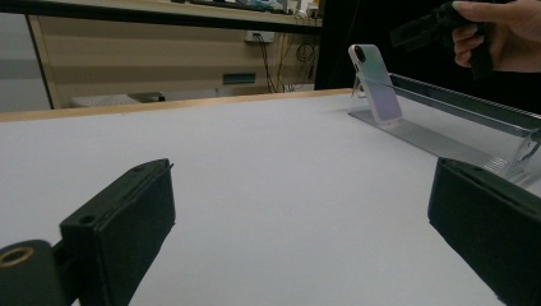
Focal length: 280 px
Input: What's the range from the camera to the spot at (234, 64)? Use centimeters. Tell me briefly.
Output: The spot at (234, 64) appears at a camera distance of 156.3 cm.
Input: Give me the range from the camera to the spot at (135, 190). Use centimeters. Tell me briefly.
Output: From the lens, the spot at (135, 190) is about 7.3 cm away.
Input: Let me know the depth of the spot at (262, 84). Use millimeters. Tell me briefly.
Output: Looking through the camera, the spot at (262, 84) is about 1711 mm away.
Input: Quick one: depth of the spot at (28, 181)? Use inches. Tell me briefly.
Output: Measured from the camera, the spot at (28, 181) is 9.5 in away.
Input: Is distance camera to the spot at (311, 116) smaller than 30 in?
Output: yep
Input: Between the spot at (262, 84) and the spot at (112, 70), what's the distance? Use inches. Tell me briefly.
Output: The spot at (262, 84) and the spot at (112, 70) are 31.8 in apart.
